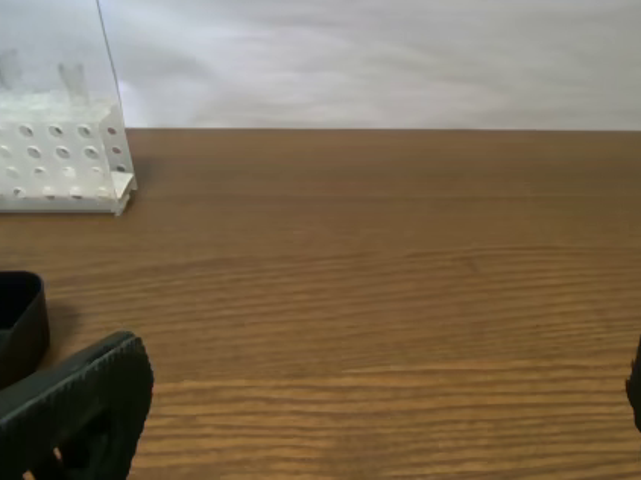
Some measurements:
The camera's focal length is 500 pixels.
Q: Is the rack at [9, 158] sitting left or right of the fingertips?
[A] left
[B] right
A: A
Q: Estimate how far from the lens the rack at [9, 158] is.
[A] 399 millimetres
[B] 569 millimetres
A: A
